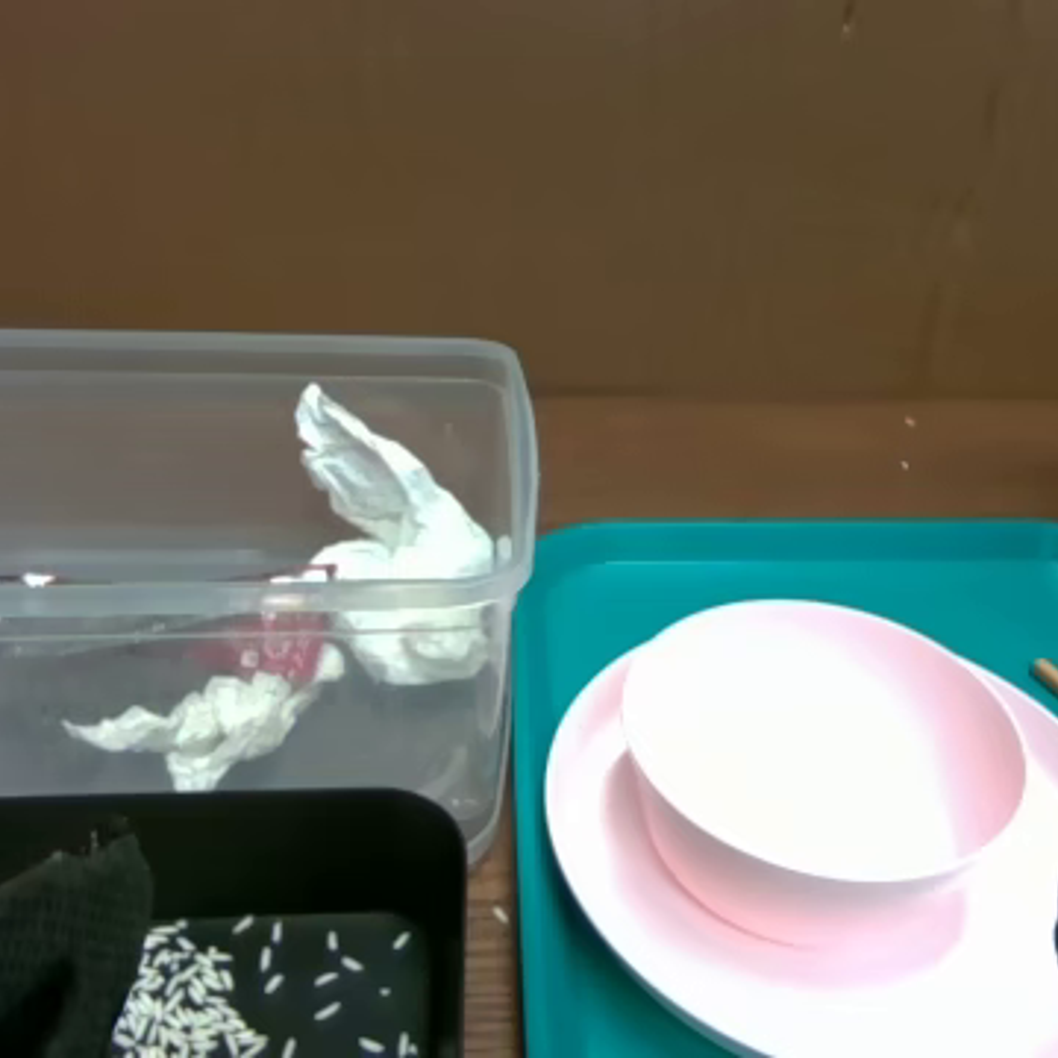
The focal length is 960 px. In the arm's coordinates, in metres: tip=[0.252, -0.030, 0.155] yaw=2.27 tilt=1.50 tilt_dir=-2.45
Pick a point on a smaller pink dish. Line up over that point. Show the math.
Smaller pink dish: at (830, 765)
Going straight down, the gripper lands: below the image
Gap right in the image ≈ 0.084 m
Gap up in the image ≈ 0.168 m
Image right, in the arm's axes = (cos(yaw), sin(yaw)) = (cos(2.27), sin(2.27)) = (-0.644, 0.765)
Image up, in the arm's axes = (-sin(yaw), cos(yaw)) = (-0.765, -0.644)
Move = gap right * image right + gap up * image up = 0.084 * (-0.644, 0.765) + 0.168 * (-0.765, -0.644) = (-0.183, -0.044) m
New position = tip + move = (0.252, -0.030) + (-0.183, -0.044) = (0.069, -0.074) m
Length of the move = sqrt((-0.183)^2 + (-0.044)^2) = 0.188 m
Already lined up (within 0.02 m)? 0.188 >= 0.02, so no
